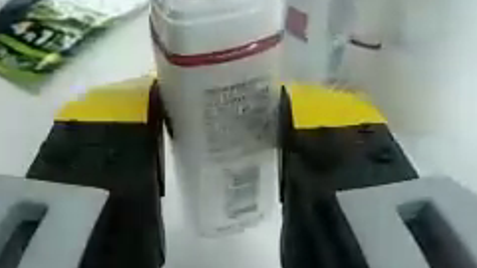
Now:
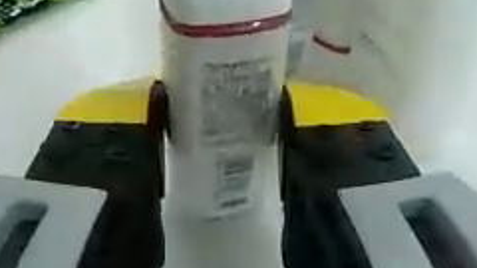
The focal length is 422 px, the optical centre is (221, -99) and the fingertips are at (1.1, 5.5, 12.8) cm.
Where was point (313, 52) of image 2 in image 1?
[349, 51]
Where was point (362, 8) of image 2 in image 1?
[393, 13]
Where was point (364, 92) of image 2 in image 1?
[372, 91]
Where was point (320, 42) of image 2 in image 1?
[355, 42]
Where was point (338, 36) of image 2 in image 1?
[371, 36]
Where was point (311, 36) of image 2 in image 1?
[347, 38]
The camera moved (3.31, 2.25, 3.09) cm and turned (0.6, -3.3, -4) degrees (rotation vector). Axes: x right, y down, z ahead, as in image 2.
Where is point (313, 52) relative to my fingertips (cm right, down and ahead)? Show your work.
Same point in image 1: (349, 51)
Lens distortion: too large to triangulate
Estimated depth ≈ 15.8 cm
Right of the camera ≈ 3.7 cm
Down from the camera ≈ 6.1 cm
Offset = (right, down, depth) - fingertips = (3.7, 6.1, 15.8) - (1.1, 5.5, 12.8) = (2.6, 0.6, 3.0) cm
Between the fingers? no
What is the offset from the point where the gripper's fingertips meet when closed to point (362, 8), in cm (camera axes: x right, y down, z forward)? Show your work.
Same point in image 1: (393, 13)
Lens distortion: too large to triangulate
Estimated depth ≈ 13.7 cm
Right of the camera ≈ 4.9 cm
Down from the camera ≈ 3.7 cm
Offset = (right, down, depth) - fingertips = (4.9, 3.7, 13.7) - (1.1, 5.5, 12.8) = (3.8, -1.8, 0.9) cm
Between the fingers? maybe
